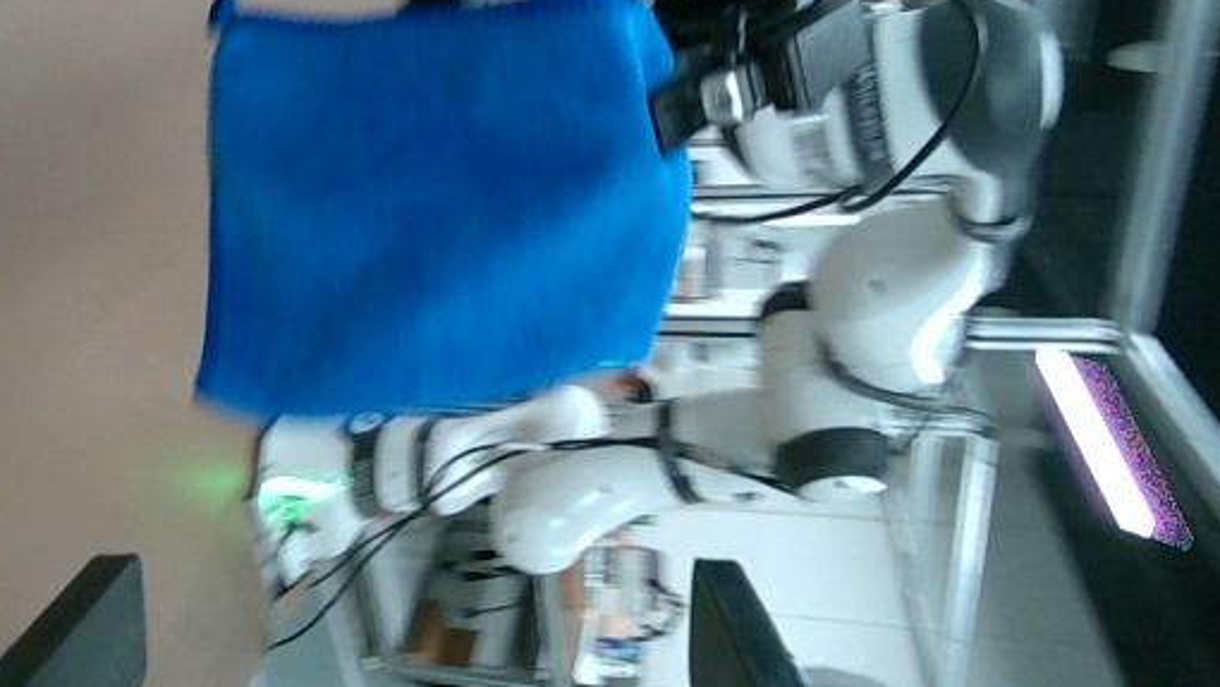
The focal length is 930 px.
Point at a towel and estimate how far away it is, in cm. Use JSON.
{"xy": [450, 211], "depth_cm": 35.1}
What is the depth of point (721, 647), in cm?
13.1
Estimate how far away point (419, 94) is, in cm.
35.0
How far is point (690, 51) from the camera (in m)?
0.383
